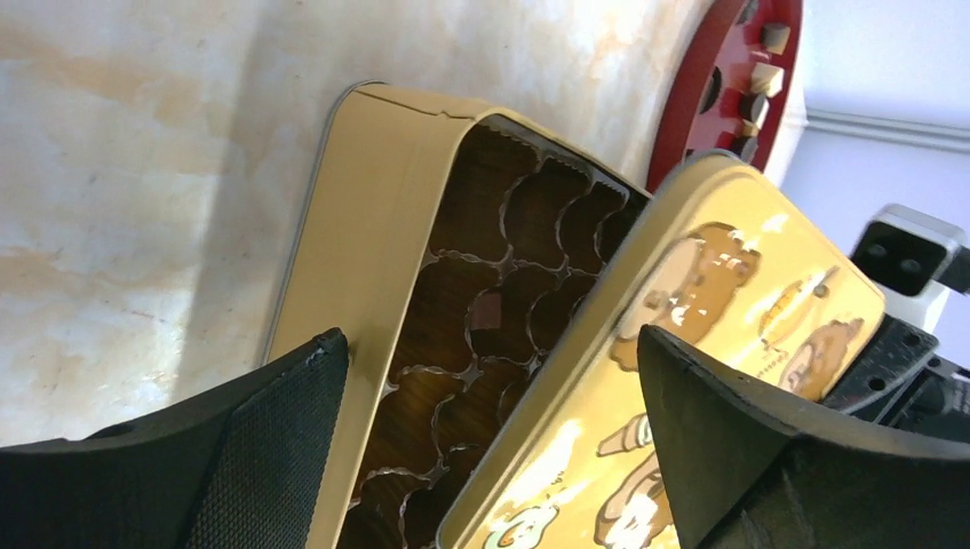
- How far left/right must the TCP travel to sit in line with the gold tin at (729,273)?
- About 8.0 centimetres to the right, I think.
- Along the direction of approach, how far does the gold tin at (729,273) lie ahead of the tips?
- 2.6 centimetres in the pointing direction.
